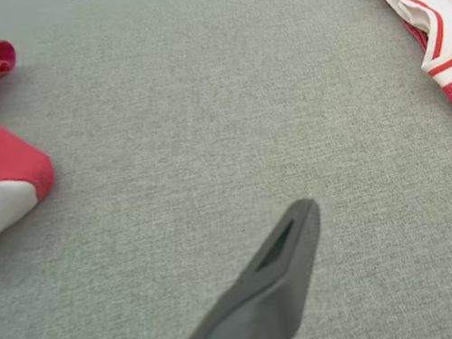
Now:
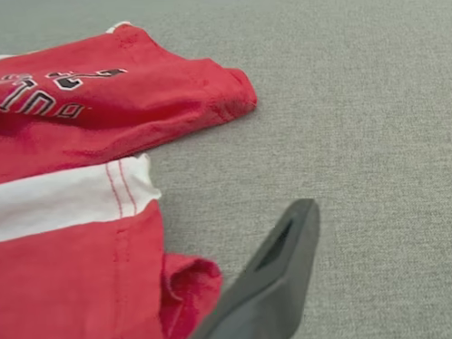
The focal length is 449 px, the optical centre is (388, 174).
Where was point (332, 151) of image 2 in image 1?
[189, 126]
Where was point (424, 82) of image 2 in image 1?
[282, 49]
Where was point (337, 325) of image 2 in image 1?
[195, 281]
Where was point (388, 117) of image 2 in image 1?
[246, 86]
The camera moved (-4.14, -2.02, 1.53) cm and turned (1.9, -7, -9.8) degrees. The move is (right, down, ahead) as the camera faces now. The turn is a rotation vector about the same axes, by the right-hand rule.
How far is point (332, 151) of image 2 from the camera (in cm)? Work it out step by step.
Match in image 1: (189, 126)
Lens distortion: small
Without the rotation = (189, 126) rotated by (-1.9, 7, 9.8) degrees = (261, 116)
Parallax in x = 261 - 332 = -71 px
Pixels from centre = 261 - 388 = -127 px
Depth = (focal length * move right - pixels from centre * move ahead) / parallax = (449 * (-4.14) - (-127) * 1.53) / (-71) = (-1858.86 - (-194.31)) / (-71) = -1664.55 / (-71) = 23.4 cm
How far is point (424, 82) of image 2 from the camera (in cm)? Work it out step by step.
Match in image 1: (282, 49)
Lens distortion: small
Without the rotation = (282, 49) rotated by (-1.9, 7, 9.8) degrees = (360, 56)
Parallax in x = 360 - 424 = -64 px
Pixels from centre = 360 - 388 = -28 px
Depth = (focal length * move right - pixels from centre * move ahead) / parallax = (449 * (-4.14) - (-28) * 1.53) / (-64) = (-1858.86 - (-42.84)) / (-64) = -1816.02 / (-64) = 28.4 cm
